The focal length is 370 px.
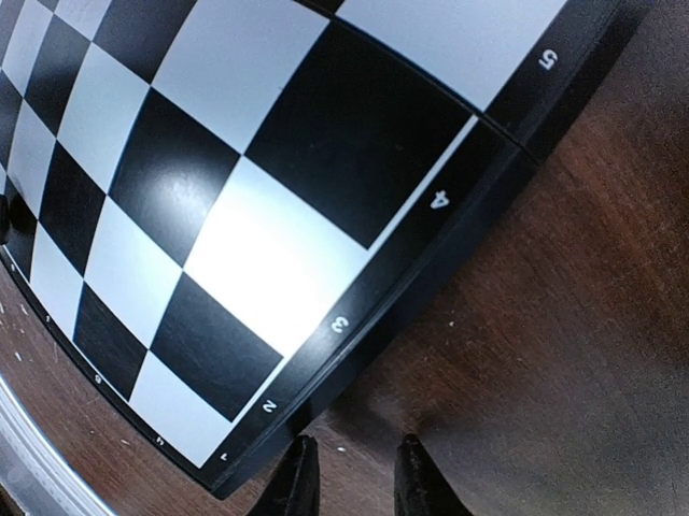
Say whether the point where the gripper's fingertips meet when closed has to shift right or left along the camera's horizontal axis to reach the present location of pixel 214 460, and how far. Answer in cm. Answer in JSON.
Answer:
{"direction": "left", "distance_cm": 4.4}

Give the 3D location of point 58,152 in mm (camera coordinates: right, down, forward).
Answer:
(-88, -31, 83)

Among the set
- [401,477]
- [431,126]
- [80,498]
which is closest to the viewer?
[431,126]

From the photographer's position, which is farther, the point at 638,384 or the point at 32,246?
the point at 32,246

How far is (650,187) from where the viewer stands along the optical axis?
64mm

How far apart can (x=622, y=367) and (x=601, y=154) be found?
5.6 centimetres

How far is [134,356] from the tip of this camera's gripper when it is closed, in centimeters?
7.1

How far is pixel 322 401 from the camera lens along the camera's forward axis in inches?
3.17

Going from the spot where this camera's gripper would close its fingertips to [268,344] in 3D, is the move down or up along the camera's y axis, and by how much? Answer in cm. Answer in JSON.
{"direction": "up", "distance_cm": 3.4}

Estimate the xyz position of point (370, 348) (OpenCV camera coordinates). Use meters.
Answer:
(0.004, 0.019, 0.074)

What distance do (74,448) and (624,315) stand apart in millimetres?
286

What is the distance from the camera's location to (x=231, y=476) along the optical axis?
0.322ft

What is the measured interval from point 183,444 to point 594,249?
0.427ft

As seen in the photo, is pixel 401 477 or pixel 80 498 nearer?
pixel 401 477

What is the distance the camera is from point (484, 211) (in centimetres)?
6.1

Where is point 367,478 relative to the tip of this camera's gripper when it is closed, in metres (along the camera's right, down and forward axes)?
(0.004, 0.019, 0.012)

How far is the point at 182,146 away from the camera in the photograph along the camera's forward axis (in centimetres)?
7.2

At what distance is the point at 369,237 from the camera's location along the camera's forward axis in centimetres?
6.7

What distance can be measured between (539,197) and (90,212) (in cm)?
11.5

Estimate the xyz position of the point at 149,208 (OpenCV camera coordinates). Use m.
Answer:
(-0.048, -0.011, 0.078)

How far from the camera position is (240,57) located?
0.064 m

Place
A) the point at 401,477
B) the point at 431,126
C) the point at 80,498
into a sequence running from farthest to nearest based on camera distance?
the point at 80,498 → the point at 401,477 → the point at 431,126

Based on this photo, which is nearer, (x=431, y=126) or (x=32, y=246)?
(x=431, y=126)

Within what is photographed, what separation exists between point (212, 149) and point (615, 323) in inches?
4.04

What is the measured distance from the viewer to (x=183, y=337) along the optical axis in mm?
86

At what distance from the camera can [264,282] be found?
7.5 cm

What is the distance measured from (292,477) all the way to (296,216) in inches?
2.22
